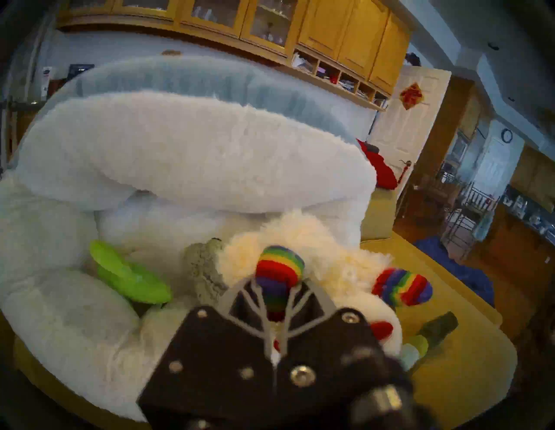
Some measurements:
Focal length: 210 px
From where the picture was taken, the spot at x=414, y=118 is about 7 feet away.
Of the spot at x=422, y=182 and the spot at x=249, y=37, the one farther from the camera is the spot at x=422, y=182.
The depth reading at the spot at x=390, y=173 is 3 feet.
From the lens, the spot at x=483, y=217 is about 7 feet away.
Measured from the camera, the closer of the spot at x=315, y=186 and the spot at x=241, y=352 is the spot at x=241, y=352.
